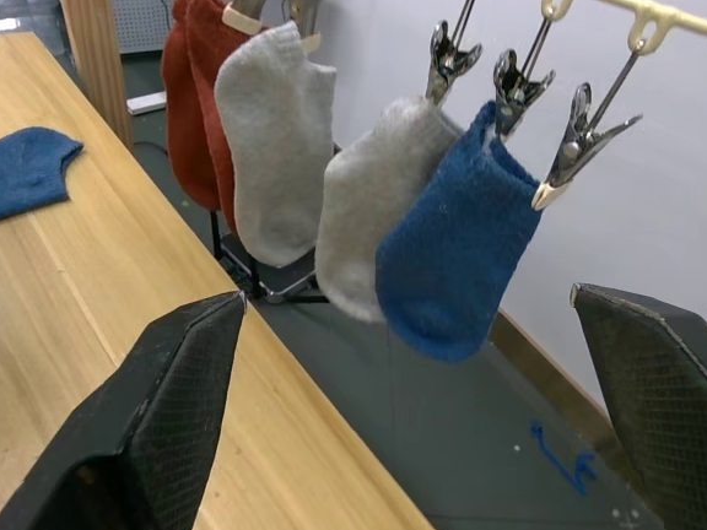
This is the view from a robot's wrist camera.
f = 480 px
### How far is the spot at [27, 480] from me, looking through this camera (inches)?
Roughly 2.3 inches

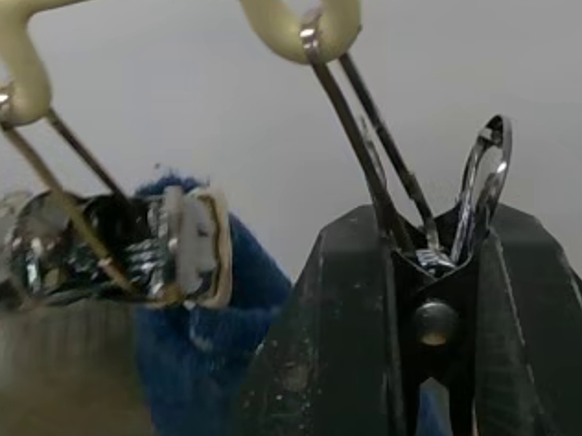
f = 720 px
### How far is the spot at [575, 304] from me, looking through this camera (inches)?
Roughly 2.9 inches

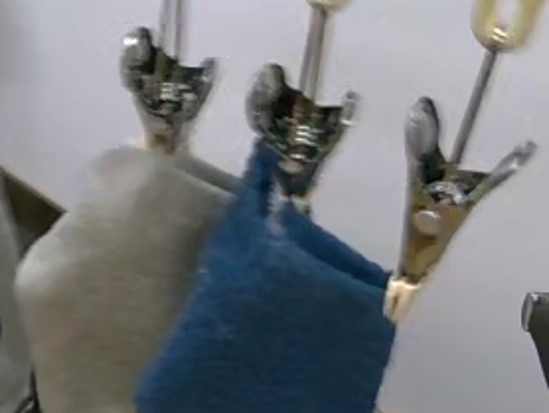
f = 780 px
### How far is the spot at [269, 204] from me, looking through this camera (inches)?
Roughly 10.7 inches

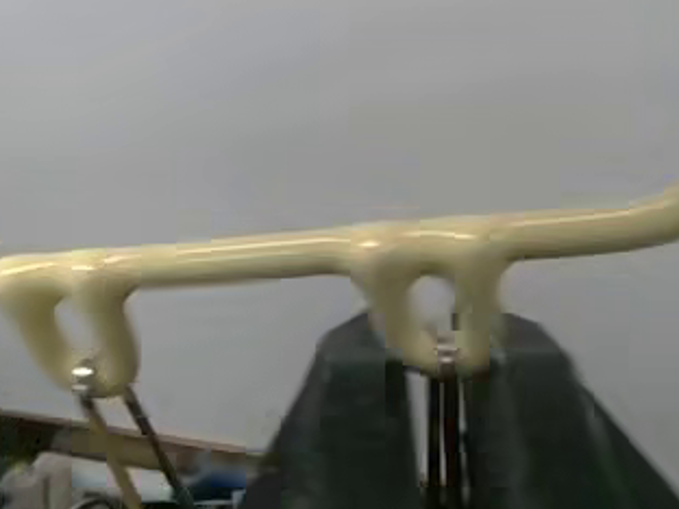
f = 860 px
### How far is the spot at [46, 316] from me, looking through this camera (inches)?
Roughly 3.9 inches

